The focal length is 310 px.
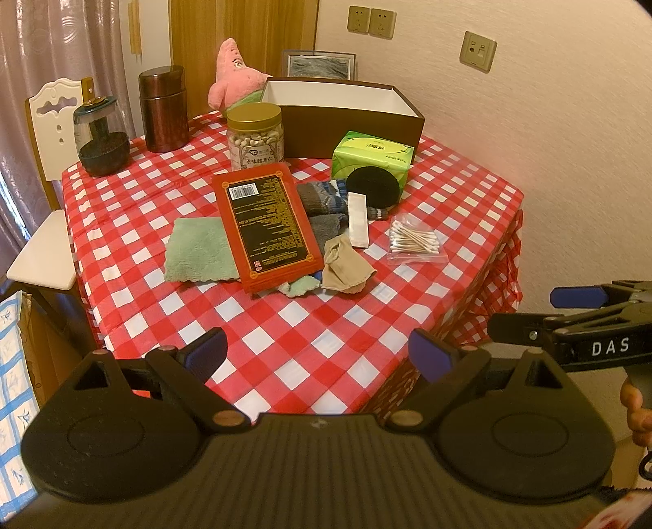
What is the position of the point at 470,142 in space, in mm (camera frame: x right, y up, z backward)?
(398, 304, -687)

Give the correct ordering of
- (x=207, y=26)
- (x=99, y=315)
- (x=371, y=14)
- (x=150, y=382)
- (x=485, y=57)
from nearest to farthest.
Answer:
1. (x=150, y=382)
2. (x=99, y=315)
3. (x=485, y=57)
4. (x=207, y=26)
5. (x=371, y=14)

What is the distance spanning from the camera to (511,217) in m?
0.547

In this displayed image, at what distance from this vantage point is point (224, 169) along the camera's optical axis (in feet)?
1.845

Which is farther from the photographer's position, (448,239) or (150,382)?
(448,239)

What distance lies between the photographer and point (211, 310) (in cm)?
34.9

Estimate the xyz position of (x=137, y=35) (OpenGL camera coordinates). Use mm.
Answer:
(-628, 772, -693)

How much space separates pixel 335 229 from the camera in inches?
17.33

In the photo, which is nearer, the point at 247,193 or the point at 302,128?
the point at 247,193

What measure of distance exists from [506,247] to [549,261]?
136 mm

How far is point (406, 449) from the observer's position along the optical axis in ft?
0.158

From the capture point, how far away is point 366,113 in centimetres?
54.5

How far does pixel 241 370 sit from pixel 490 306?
2.766 ft

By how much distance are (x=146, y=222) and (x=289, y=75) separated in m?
0.614

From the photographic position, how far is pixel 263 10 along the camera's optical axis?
0.662 metres

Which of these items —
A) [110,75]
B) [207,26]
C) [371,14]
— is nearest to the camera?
[207,26]

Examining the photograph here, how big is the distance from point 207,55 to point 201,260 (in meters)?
0.649

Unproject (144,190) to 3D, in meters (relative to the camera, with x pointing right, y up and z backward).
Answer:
(-0.334, 0.130, -0.507)

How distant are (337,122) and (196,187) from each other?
300 millimetres

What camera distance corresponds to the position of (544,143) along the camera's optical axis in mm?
533

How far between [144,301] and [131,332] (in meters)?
0.048

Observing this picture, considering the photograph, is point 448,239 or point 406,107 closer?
point 448,239

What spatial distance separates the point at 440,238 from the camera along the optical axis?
0.476 m
